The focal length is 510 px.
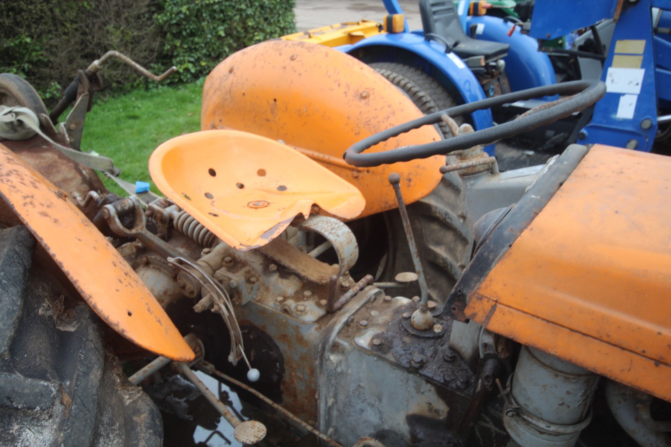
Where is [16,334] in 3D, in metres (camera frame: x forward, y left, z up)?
(0.85, 0.54, -0.19)

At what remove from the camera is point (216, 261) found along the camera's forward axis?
140cm

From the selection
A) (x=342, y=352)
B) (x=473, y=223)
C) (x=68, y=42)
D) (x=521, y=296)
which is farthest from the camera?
(x=68, y=42)

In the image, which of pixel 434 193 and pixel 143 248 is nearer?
pixel 143 248

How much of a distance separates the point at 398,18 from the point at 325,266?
6.68 feet

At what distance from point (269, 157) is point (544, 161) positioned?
88.9 inches

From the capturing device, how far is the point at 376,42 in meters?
2.92

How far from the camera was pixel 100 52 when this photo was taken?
531 centimetres

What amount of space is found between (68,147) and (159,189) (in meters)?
0.85

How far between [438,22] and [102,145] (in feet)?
9.30

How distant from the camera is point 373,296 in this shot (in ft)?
4.49

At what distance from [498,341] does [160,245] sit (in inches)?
37.3

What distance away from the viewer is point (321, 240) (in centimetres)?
193

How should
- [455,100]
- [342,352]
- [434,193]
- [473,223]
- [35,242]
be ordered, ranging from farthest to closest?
[455,100], [434,193], [473,223], [342,352], [35,242]

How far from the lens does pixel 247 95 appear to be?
68.7 inches

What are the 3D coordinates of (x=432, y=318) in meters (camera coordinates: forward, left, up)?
(1.23, -0.24, -0.23)

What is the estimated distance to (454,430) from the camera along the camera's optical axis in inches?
44.6

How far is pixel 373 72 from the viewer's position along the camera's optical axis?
1.68 meters

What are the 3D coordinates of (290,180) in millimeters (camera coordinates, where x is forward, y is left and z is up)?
(1519, 134, 128)

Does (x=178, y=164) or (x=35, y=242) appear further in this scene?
(x=178, y=164)

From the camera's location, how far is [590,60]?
352 cm

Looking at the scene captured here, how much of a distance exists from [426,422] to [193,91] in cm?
523

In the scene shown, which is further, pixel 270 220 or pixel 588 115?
pixel 588 115
